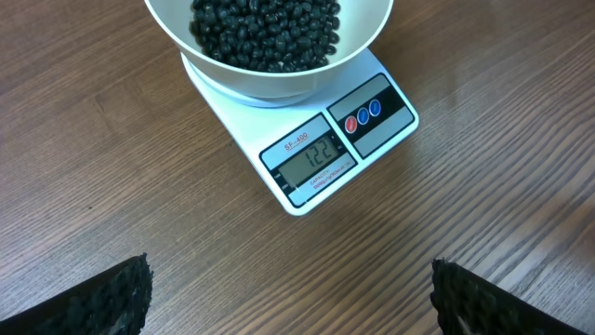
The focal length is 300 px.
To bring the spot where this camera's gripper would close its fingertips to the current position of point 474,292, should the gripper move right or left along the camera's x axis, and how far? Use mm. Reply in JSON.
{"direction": "right", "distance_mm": 47}

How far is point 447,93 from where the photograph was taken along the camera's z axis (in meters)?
0.31

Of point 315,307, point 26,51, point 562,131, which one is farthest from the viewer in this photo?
point 562,131

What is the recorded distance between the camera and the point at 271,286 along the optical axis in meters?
0.24

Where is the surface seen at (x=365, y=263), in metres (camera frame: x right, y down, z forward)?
(0.057, 0.082, 0.258)

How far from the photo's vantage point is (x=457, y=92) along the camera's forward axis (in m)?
0.31

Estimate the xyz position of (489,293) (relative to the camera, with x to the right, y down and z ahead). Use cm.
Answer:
(4.6, 3.0, 7.3)

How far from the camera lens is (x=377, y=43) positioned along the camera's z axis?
1.029 feet

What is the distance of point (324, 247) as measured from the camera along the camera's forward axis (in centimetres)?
25.8

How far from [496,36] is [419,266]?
27.0cm

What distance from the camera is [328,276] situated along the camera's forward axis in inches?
9.92

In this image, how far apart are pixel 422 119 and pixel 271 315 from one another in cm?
22.7

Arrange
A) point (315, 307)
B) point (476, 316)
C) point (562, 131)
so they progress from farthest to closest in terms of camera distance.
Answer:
point (562, 131)
point (315, 307)
point (476, 316)

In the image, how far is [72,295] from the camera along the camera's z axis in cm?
6.7

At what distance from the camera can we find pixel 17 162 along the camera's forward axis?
0.807 feet

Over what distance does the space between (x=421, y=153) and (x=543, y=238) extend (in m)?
0.14

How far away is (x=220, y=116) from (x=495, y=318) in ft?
0.75

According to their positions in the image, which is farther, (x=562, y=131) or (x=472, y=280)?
(x=562, y=131)

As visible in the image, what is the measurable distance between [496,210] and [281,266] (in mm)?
209

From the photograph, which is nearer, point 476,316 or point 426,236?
point 476,316

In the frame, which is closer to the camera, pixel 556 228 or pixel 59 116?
pixel 59 116

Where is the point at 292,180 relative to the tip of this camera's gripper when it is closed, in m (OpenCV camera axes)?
(-0.004, -0.023, 0.153)

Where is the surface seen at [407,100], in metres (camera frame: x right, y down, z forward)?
(0.102, -0.064, 0.282)

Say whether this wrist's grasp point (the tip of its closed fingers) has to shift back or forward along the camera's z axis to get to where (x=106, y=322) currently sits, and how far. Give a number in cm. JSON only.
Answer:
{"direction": "back", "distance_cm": 1.8}

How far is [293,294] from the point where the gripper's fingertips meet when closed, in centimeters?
16.5

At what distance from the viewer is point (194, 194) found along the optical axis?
0.26m

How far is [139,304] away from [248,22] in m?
0.21
